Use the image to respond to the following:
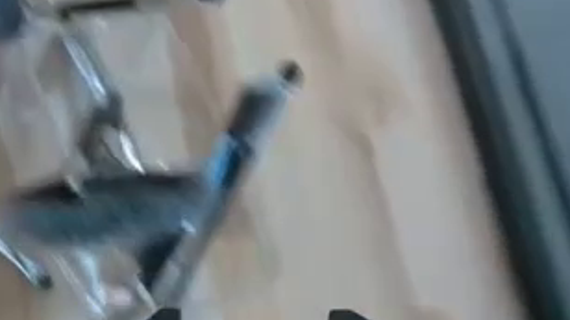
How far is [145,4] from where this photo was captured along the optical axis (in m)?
0.349

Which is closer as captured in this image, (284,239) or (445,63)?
(284,239)

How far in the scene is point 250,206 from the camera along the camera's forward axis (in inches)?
13.28

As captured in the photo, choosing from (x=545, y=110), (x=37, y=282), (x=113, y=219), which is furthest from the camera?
(x=545, y=110)

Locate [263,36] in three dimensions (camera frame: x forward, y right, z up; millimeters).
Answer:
(388, -15, 77)

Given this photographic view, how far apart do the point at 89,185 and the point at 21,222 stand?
0.93 inches

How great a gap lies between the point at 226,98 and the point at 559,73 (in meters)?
2.029

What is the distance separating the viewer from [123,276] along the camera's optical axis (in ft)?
0.932

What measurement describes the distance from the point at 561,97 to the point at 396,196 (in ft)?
6.244

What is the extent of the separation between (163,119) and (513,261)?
0.851 feet

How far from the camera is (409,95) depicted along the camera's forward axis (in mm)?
437

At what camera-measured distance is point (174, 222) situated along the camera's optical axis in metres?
0.183

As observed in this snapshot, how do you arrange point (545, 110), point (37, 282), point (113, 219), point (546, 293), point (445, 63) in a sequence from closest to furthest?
point (113, 219) → point (37, 282) → point (546, 293) → point (445, 63) → point (545, 110)

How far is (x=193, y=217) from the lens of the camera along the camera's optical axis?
0.617ft

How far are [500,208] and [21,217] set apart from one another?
0.350m

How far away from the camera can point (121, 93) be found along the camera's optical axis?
0.321 meters

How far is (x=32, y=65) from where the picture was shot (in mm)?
299

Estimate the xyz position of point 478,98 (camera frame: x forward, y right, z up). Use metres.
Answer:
(0.457, 0.135, 0.042)

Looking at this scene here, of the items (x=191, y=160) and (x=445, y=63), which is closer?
(x=191, y=160)

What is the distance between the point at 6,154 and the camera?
27.6 cm

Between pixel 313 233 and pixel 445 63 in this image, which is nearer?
pixel 313 233

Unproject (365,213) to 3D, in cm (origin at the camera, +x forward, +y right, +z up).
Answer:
(37.9, 4.8, -3.4)

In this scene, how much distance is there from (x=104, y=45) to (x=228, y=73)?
7.5 centimetres
